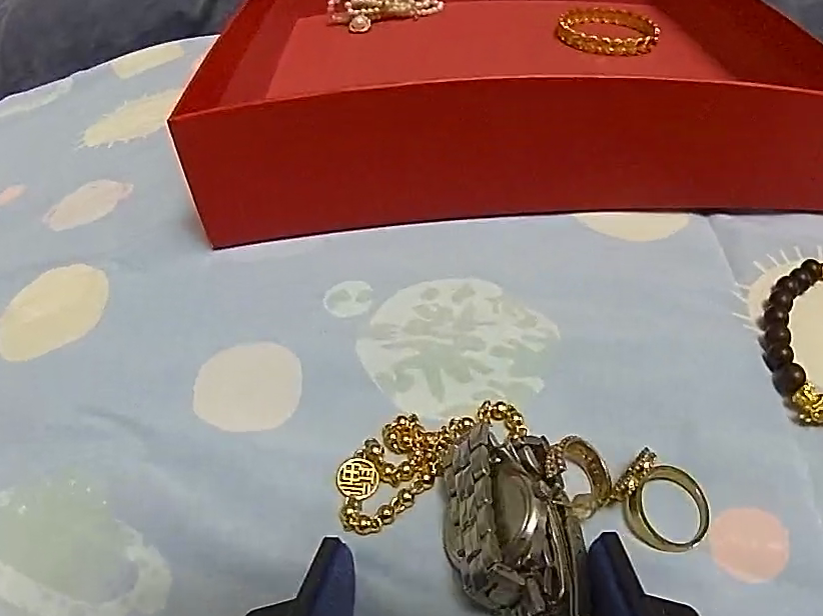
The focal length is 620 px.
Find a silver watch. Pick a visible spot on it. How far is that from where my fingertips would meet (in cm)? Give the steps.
Where the fingertips would meet: pixel (472, 563), depth ~ 13.1 cm
Silver watch: pixel (512, 534), depth ~ 11.8 cm
Ahead = object depth - fingertip depth = 11.8 - 13.1 = -1.3 cm
Right of the fingertips ~ 0.8 cm
Down from the fingertips ~ -0.9 cm
Total distance = sqrt(ahead**2 + right**2 + down**2) = sqrt((-1.3)**2 + 0.8**2 + (-0.9)**2) = 1.8 cm
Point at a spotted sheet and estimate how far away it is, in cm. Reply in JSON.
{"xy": [33, 439], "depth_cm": 14.2}
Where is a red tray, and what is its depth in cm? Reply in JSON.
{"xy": [306, 128], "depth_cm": 15.9}
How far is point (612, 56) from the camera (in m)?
0.281
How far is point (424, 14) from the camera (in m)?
0.316
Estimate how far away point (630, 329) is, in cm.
16.7
